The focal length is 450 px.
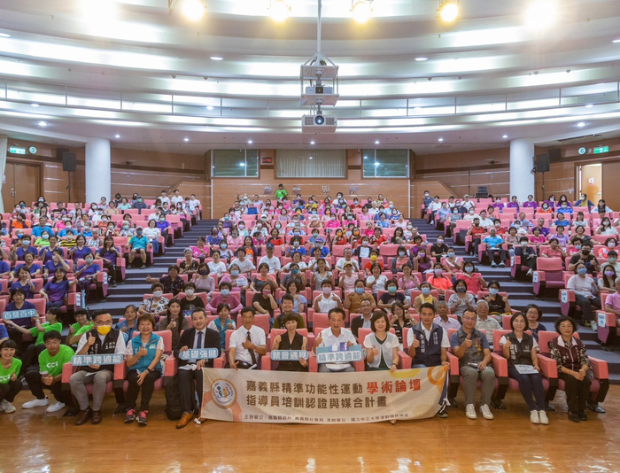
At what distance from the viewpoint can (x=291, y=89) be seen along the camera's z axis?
35.6ft

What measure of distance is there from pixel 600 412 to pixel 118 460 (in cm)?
425

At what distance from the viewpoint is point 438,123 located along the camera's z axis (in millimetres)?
12125

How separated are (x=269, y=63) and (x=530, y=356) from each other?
7340mm

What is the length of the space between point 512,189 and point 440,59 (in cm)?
752

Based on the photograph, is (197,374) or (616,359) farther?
(616,359)

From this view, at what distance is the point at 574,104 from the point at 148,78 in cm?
981

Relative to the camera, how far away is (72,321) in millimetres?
6641

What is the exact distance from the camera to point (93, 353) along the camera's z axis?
4332mm

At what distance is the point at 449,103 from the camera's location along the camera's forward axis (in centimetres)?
1205

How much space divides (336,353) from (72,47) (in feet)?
25.3

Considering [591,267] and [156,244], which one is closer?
[591,267]

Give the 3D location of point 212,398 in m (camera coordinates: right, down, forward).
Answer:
(-0.90, 1.48, 4.11)

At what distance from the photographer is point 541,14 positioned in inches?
255

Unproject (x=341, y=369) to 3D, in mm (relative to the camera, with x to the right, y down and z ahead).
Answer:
(302, 1280, 4316)

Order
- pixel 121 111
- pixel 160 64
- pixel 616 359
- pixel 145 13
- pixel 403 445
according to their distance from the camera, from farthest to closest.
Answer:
pixel 121 111, pixel 160 64, pixel 145 13, pixel 616 359, pixel 403 445

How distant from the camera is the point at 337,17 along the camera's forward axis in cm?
648

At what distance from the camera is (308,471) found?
3193 mm

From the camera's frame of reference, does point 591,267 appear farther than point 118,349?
Yes

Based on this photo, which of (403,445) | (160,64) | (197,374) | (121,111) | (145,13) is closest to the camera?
(403,445)

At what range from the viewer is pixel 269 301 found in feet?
19.8

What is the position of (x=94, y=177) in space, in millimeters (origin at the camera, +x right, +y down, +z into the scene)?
(-6836, -1867, 14250)

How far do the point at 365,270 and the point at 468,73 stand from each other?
186 inches
